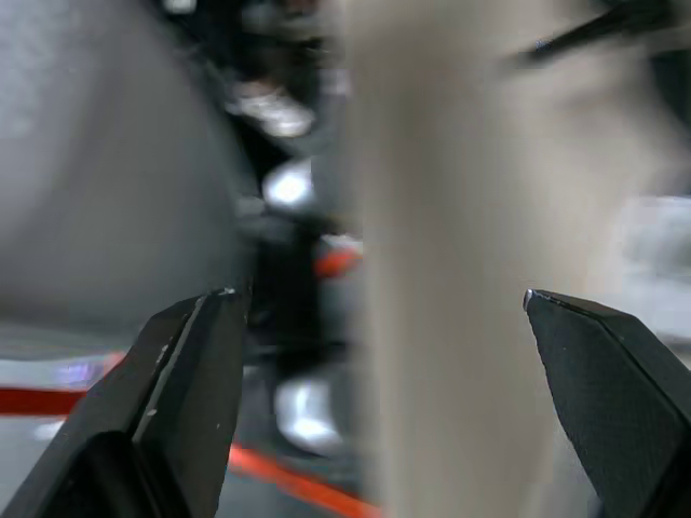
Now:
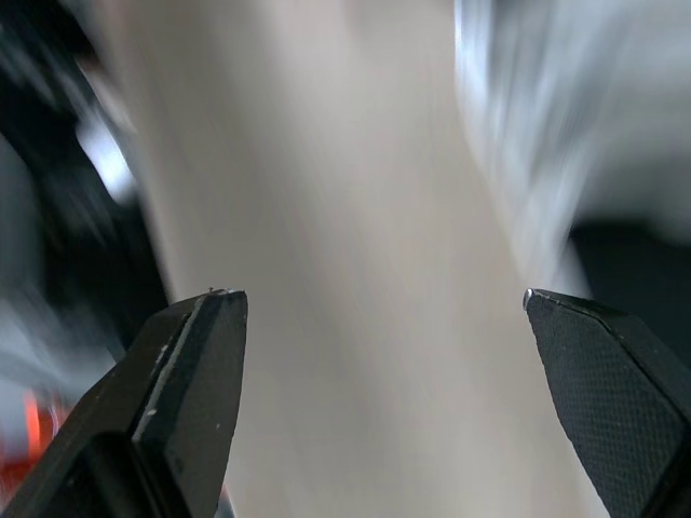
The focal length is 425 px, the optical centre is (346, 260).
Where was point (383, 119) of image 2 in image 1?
[578, 269]
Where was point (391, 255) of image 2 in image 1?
hidden
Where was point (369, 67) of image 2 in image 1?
[574, 216]
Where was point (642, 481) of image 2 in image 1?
on the gripper
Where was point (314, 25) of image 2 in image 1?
[528, 159]
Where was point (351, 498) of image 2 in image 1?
out of view
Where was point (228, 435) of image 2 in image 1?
on the gripper
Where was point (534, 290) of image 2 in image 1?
on the gripper
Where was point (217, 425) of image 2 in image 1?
on the gripper
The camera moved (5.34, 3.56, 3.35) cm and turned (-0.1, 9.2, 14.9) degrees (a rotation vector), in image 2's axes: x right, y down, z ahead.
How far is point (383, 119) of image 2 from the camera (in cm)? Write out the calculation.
In image 1: (578, 269)
Lens distortion: small
Corrected for the turn = (578, 269) rotated by (0.1, -9.2, -14.9) degrees = (492, 220)
Shift in x = 492 - 383 = 109 px
Pixels from centre = 492 - 346 = 146 px
Depth = (focal length * move right - pixels from centre * move ahead) / shift = (425 * 5.34 - 146 * 3.35) / 109 = (2269.5 - 489.1) / 109 = 1780.4 / 109 = 16.3 cm
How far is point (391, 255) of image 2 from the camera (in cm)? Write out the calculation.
In image 1: hidden, so can't triangulate
Depth by eye: about 14.7 cm
